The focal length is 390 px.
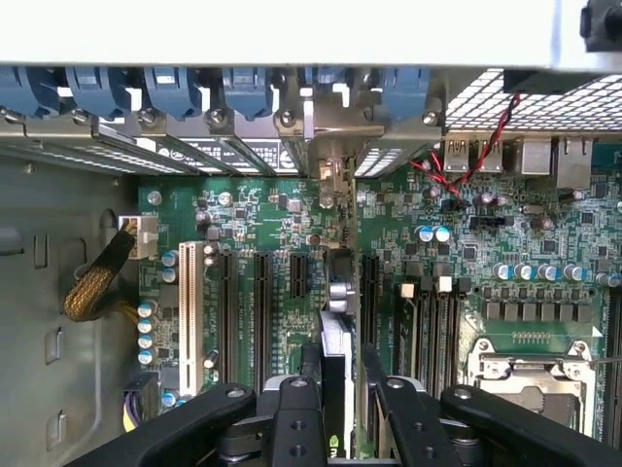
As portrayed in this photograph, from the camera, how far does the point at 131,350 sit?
0.231 metres

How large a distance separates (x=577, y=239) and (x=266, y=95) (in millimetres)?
206

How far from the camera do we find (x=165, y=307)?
221 millimetres

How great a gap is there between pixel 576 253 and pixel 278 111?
0.657 ft

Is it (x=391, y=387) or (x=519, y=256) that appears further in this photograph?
(x=519, y=256)

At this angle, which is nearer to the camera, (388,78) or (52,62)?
(52,62)

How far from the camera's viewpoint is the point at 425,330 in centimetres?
22.2

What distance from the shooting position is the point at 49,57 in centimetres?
7.1

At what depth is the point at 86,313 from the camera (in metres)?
0.164

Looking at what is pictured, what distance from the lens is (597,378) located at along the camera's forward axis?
0.725 feet

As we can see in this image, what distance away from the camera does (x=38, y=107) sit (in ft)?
0.336

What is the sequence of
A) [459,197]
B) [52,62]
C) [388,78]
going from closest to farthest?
[52,62]
[388,78]
[459,197]

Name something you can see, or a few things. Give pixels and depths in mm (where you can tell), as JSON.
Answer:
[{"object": "green motherboard", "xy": [254, 223], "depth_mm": 221}, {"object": "gpu", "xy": [337, 310]}]

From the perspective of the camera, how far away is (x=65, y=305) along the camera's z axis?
15.9 centimetres

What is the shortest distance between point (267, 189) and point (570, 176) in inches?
6.13

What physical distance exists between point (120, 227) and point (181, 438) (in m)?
0.141

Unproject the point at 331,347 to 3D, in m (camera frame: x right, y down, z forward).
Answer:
(0.007, 0.040, 0.138)

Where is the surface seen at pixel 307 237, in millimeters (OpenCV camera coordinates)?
(-2, 0, 220)
